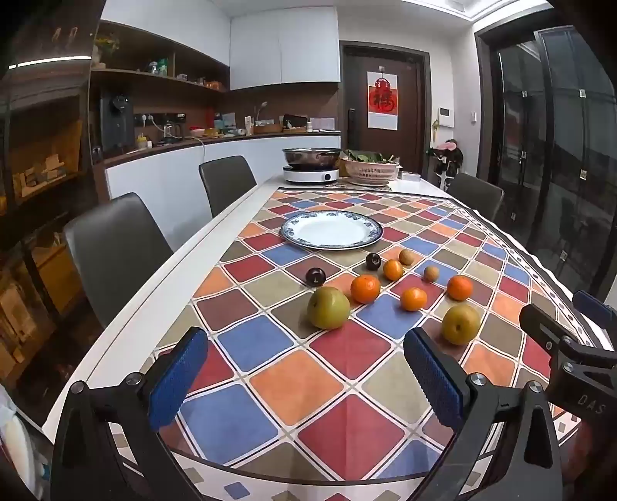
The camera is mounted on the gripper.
[INFO] line length the white cooker seen at x=310, y=169 to the spot at x=277, y=377: 871 millimeters
[INFO] camera depth of the white cooker seen at x=310, y=169: 926 millimeters
[INFO] further back: the spot at x=304, y=91 or the long white bench seen at x=226, y=224: the spot at x=304, y=91
[INFO] the spot at x=144, y=160 distance from lens: 805 millimeters
[INFO] range to the spot at x=321, y=255: 418 millimeters
[INFO] range to the spot at x=377, y=322: 272 millimeters
[INFO] camera range to the spot at x=161, y=94: 1152 millimeters
[INFO] depth of the spot at x=277, y=377: 209 millimeters
